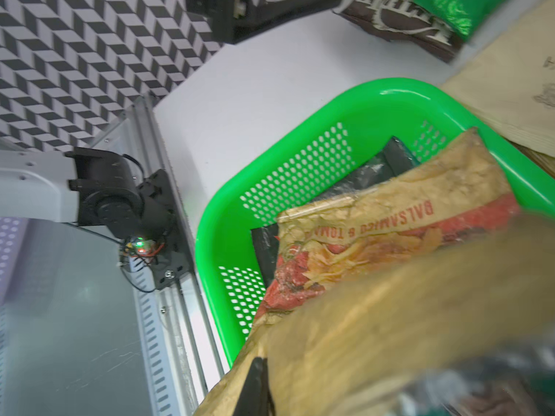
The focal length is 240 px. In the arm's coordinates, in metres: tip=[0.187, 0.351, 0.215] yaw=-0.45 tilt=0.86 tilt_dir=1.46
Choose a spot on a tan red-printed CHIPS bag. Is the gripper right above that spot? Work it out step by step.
Tan red-printed CHIPS bag: at (354, 233)
Going straight down, the gripper lands at: (321, 331)
Error right in the picture: about 0.045 m
Error up in the picture: about 0.087 m
Picture right, in the arm's axes = (cos(yaw), sin(yaw)) = (cos(-0.45), sin(-0.45)) = (0.900, -0.435)
Picture up, in the arm's axes = (-sin(yaw), cos(yaw)) = (0.435, 0.900)
Move = error right * picture right + error up * picture up = 0.045 * (0.900, -0.435) + 0.087 * (0.435, 0.900) = (0.078, 0.059) m
Target = tip + move = (0.187, 0.351) + (0.078, 0.059) = (0.265, 0.410) m
Distance to move = sqrt(0.078^2 + 0.059^2) = 0.098 m
Lined up (within 0.02 m)? 0.098 >= 0.02, so no
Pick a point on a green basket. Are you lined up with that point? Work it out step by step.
Green basket: at (398, 107)
Going straight down, the gripper lands at: (321, 331)
Error right in the picture: about 0.095 m
Error up in the picture: about 0.188 m
Picture right, in the arm's axes = (cos(yaw), sin(yaw)) = (cos(-0.45), sin(-0.45)) = (0.900, -0.435)
Picture up, in the arm's axes = (-sin(yaw), cos(yaw)) = (0.435, 0.900)
Move = error right * picture right + error up * picture up = 0.095 * (0.900, -0.435) + 0.188 * (0.435, 0.900) = (0.167, 0.128) m
Target = tip + move = (0.187, 0.351) + (0.167, 0.128) = (0.354, 0.479) m
Distance to move = sqrt(0.167^2 + 0.128^2) = 0.210 m
Lined up (within 0.02 m)? 0.210 >= 0.02, so no
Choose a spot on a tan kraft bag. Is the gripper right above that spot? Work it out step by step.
Tan kraft bag: at (522, 86)
Going straight down, the gripper lands at: (321, 331)
Error right in the picture: about 0.228 m
Error up in the picture: about 0.236 m
Picture right, in the arm's axes = (cos(yaw), sin(yaw)) = (cos(-0.45), sin(-0.45)) = (0.900, -0.435)
Picture up, in the arm's axes = (-sin(yaw), cos(yaw)) = (0.435, 0.900)
Move = error right * picture right + error up * picture up = 0.228 * (0.900, -0.435) + 0.236 * (0.435, 0.900) = (0.308, 0.113) m
Target = tip + move = (0.187, 0.351) + (0.308, 0.113) = (0.495, 0.464) m
Distance to move = sqrt(0.308^2 + 0.113^2) = 0.328 m
Lined up (within 0.02 m)? 0.328 >= 0.02, so no
